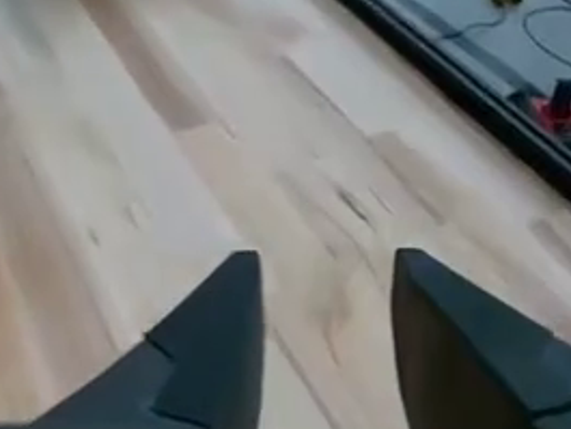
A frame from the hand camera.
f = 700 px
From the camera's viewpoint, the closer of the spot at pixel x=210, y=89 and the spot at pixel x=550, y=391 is the spot at pixel x=550, y=391.
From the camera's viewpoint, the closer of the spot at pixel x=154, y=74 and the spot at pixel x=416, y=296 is the spot at pixel x=416, y=296.
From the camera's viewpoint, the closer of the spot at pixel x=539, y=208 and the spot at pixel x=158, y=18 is the spot at pixel x=539, y=208.
